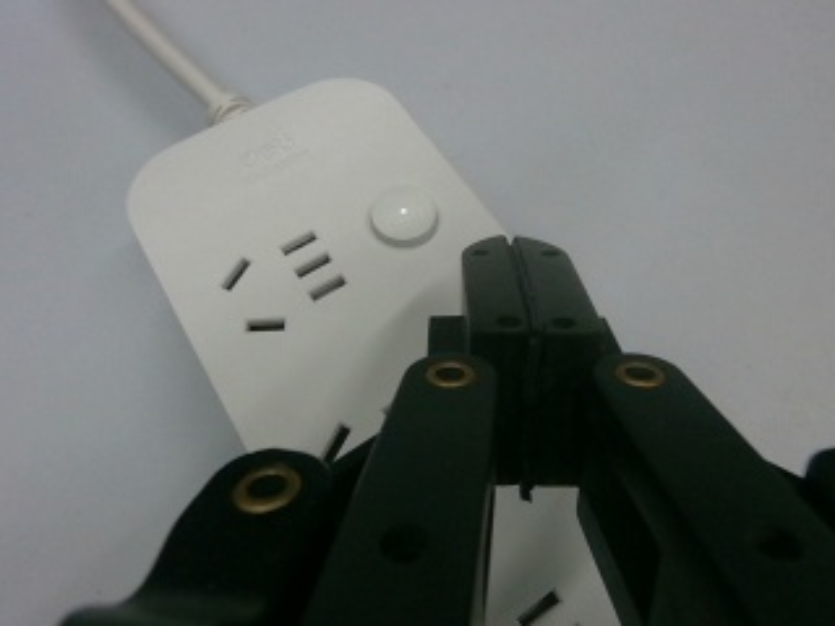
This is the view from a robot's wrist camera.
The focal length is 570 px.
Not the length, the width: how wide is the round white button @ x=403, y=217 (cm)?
roughly 1.4 cm
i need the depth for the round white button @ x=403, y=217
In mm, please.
The round white button @ x=403, y=217 sits about 124 mm away.
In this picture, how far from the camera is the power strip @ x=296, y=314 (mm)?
115 mm from the camera.
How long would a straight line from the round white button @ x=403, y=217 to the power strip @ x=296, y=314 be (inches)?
1.2 in or so.
